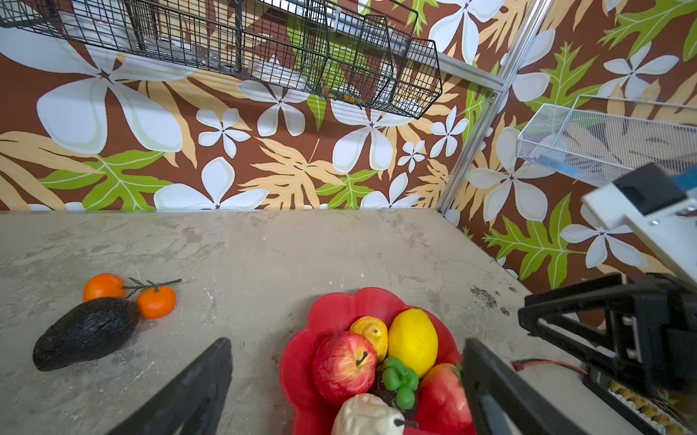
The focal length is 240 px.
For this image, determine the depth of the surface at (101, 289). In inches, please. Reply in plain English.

About 11.7 inches.

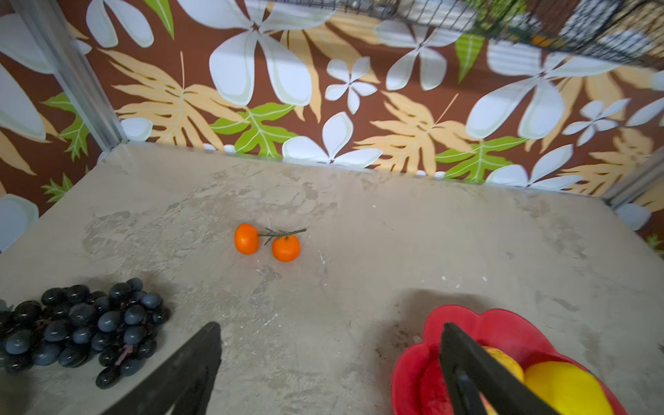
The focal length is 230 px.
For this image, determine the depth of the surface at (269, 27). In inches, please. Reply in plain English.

About 14.9 inches.

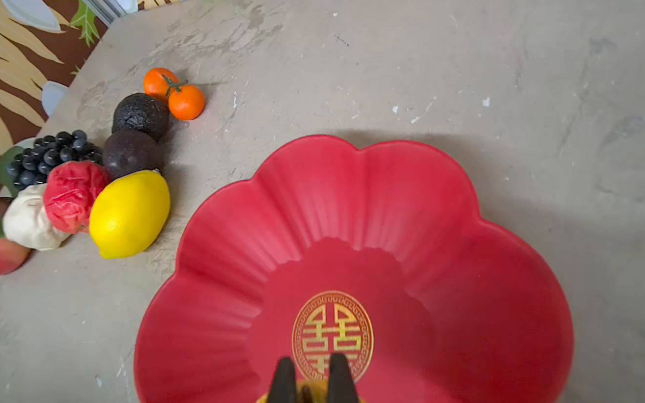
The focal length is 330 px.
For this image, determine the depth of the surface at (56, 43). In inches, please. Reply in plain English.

About 23.8 inches.

